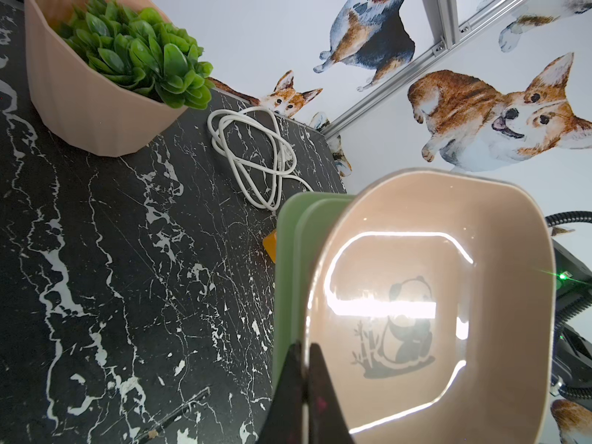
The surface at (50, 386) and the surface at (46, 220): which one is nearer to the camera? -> The surface at (50, 386)
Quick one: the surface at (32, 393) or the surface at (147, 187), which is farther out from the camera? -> The surface at (147, 187)
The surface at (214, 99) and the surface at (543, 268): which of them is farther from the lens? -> The surface at (214, 99)
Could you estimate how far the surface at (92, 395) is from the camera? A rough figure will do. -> 0.22 metres
